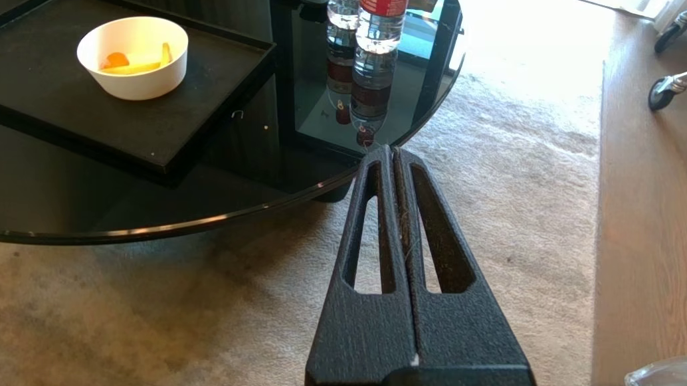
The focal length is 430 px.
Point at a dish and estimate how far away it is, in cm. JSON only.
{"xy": [133, 58], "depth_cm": 53.9}
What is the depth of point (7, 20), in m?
0.575
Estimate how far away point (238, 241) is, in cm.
88.2
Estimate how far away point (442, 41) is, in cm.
64.6
